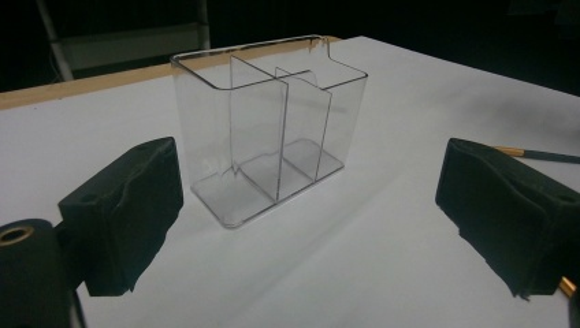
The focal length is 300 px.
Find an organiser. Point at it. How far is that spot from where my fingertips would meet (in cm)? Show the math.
Where the fingertips would meet: pixel (302, 151), depth ~ 10.8 cm
Organiser: pixel (268, 96), depth ~ 16.1 cm
Ahead = object depth - fingertip depth = 16.1 - 10.8 = 5.3 cm
Right of the fingertips ~ -1.6 cm
Down from the fingertips ~ -3.2 cm
Distance = sqrt(ahead**2 + right**2 + down**2) = sqrt(5.3**2 + (-1.6)**2 + (-3.2)**2) = 6.4 cm
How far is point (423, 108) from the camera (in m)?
0.389
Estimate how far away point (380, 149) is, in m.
0.303
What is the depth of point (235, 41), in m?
2.463
